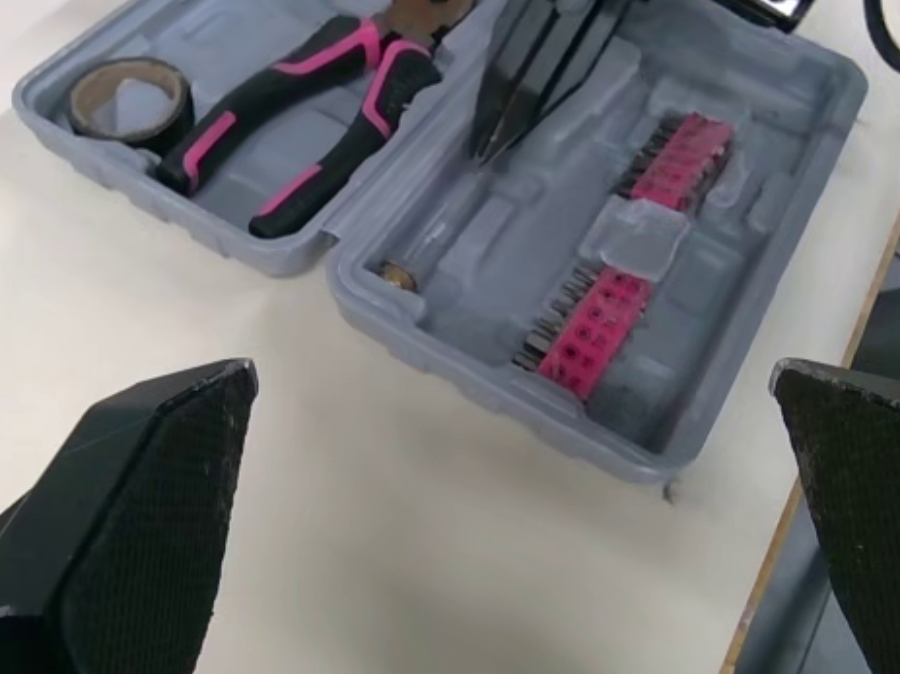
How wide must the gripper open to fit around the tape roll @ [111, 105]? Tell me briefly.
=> 43 millimeters or so.
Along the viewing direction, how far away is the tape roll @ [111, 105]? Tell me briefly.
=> Somewhere near 268 millimeters.
